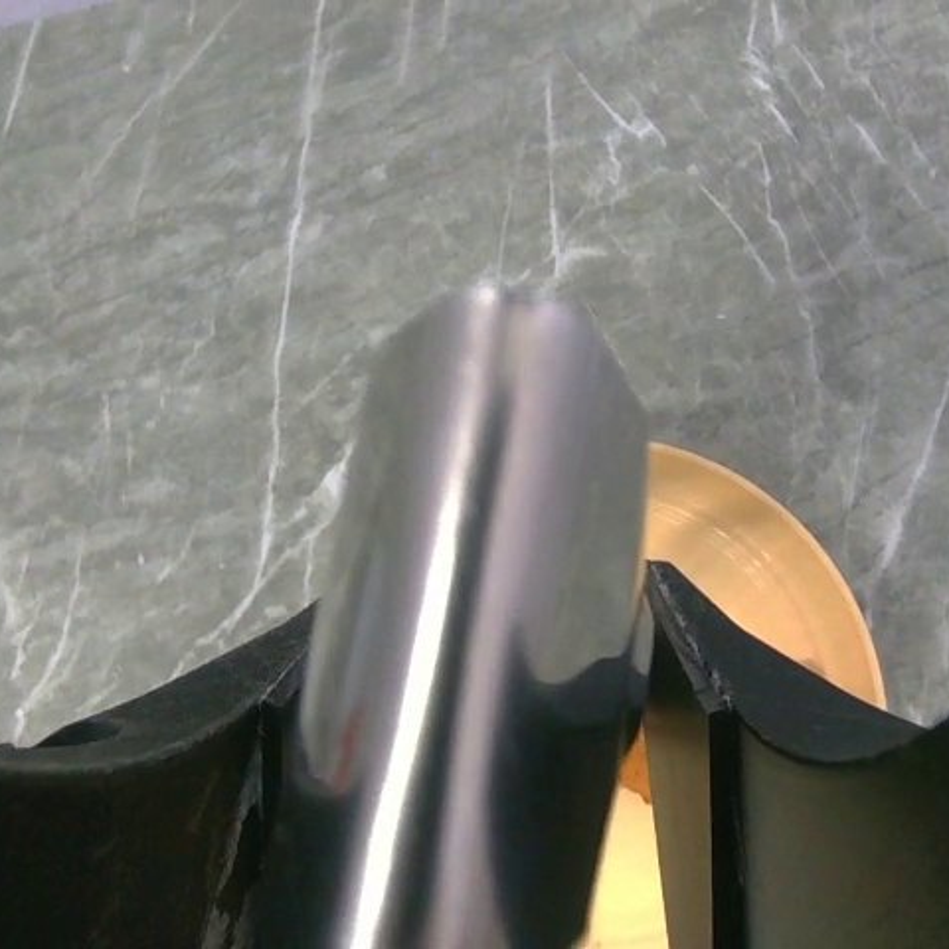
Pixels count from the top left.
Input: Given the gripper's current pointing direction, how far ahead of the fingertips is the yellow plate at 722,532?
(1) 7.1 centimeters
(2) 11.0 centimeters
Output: 2
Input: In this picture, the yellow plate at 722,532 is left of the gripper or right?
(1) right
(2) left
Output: 1
